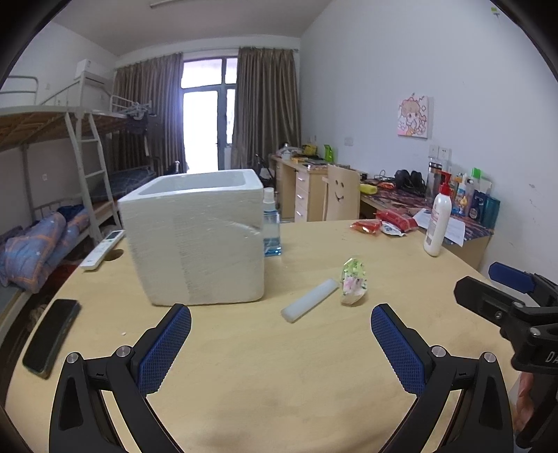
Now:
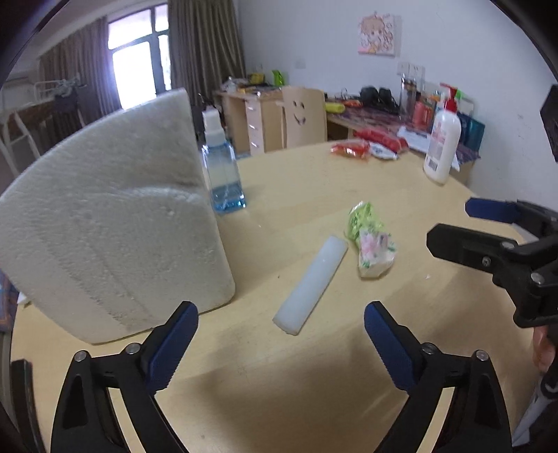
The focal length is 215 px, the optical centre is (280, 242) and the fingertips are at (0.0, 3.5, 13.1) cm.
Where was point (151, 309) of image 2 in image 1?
[213, 289]
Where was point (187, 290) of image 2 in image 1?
[238, 281]
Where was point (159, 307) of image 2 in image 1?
[218, 289]
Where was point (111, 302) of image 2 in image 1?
[194, 274]
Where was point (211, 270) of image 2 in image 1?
[255, 274]
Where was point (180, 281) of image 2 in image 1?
[237, 274]
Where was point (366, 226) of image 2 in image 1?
[350, 273]
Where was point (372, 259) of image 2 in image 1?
[348, 290]
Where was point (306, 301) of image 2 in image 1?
[303, 307]
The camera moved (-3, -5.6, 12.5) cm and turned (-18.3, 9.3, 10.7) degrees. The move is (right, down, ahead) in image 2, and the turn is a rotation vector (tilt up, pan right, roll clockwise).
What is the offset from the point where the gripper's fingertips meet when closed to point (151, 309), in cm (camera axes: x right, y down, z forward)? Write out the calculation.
Match in image 1: (213, 289)
Lens distortion: too large to triangulate
Depth by eye: about 13.5 cm
Right of the camera: about -9.7 cm
Down from the camera: about 5.0 cm
From the fingertips = (right, down, depth) - fingertips = (-9.7, 5.0, 13.5) - (0.0, 3.5, 13.1) = (-9.7, 1.5, 0.4) cm
Between the fingers? no
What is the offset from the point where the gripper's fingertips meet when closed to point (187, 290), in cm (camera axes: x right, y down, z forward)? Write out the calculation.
Match in image 1: (238, 281)
Lens distortion: small
Corrected for the turn = (238, 281) rotated by (18.3, -9.3, -10.7) degrees = (203, 223)
Shift in y = 223 - 290 = -67 px
Pixels from centre = 223 - 242 = -19 px
Depth = (focal length * move down - pixels from centre * move ahead) / shift = (215 * (-5.6) - (-19) * 12.5) / (-67) = (-1204 - (-237.5)) / (-67) = -966.5 / (-67) = 14.4 cm
Right of the camera: about -6.8 cm
Down from the camera: about 3.5 cm
From the fingertips = (right, down, depth) - fingertips = (-6.8, 3.5, 14.4) - (0.0, 3.5, 13.1) = (-6.8, 0.0, 1.3) cm
Between the fingers? no
